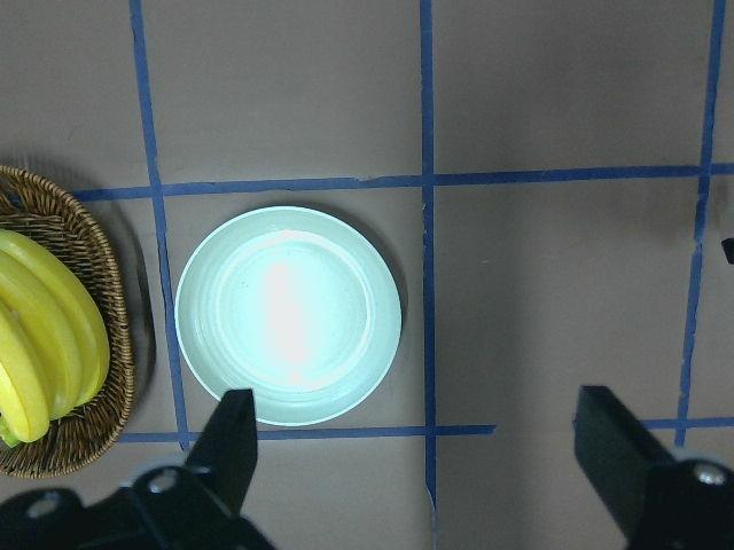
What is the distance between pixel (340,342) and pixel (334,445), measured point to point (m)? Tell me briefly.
That's roughly 0.11 m.

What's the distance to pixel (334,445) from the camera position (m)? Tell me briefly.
Approximately 0.52 m.

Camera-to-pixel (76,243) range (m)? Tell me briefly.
The camera is 0.47 m from pixel (76,243).

